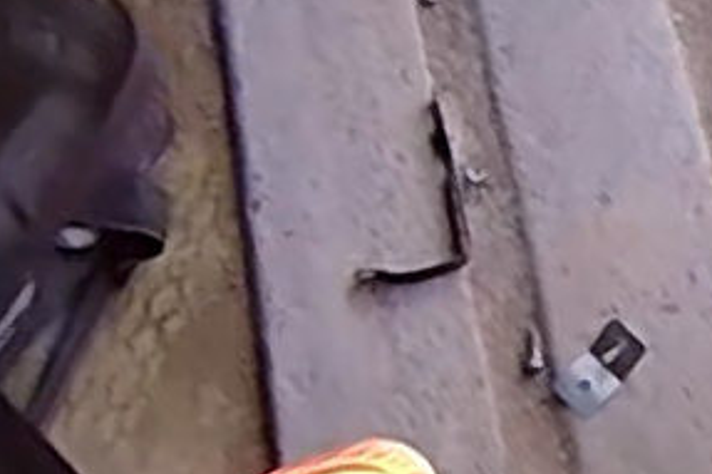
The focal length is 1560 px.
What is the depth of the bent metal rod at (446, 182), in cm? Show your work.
Endpoints: (438, 98), (357, 291)
Physical size ~ 11.8 cm
Apparent size = sqrt((438 - 357)**2 + (291 - 98)**2) = 209 px
Distance from the camera = focal length * physical size / apparent size = 1560 * 11.8 / 209 = 88.1 cm
